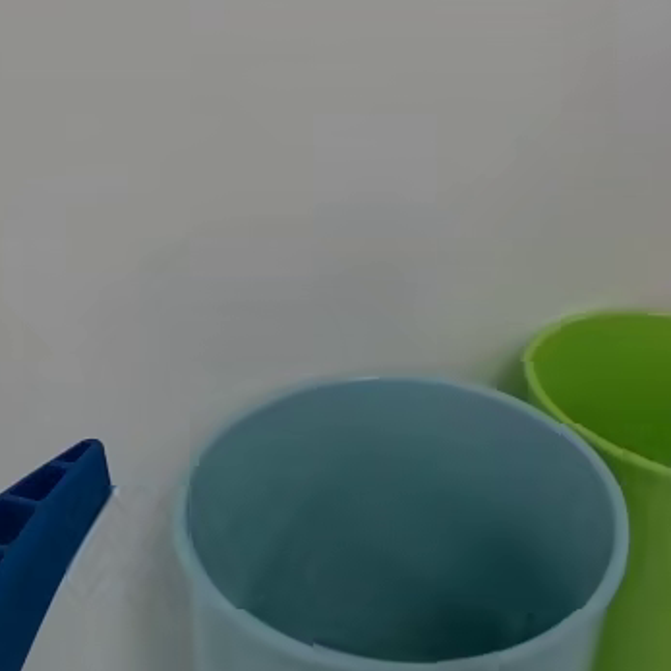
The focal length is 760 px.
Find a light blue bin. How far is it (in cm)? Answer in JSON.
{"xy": [378, 617], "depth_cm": 38.8}
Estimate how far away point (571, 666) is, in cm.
24.6
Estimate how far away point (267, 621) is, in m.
0.35
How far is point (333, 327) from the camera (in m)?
0.35
